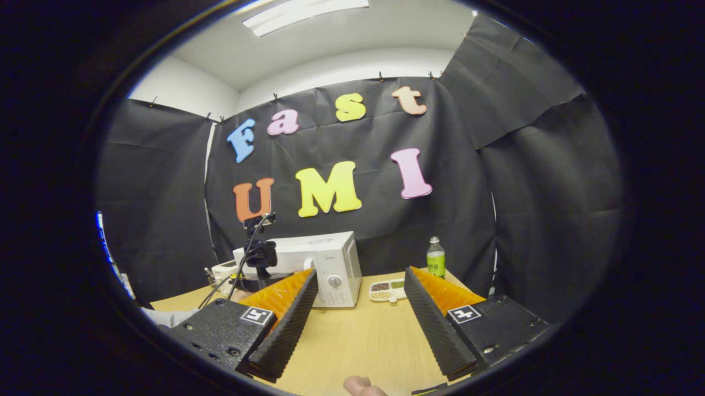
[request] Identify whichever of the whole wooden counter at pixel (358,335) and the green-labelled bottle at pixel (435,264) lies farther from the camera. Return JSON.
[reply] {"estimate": "green-labelled bottle"}
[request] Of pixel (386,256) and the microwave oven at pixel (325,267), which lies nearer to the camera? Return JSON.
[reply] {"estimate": "microwave oven at pixel (325,267)"}
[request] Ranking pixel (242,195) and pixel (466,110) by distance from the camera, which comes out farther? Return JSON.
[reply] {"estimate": "pixel (242,195)"}
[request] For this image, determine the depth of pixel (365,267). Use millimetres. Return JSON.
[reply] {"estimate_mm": 832}
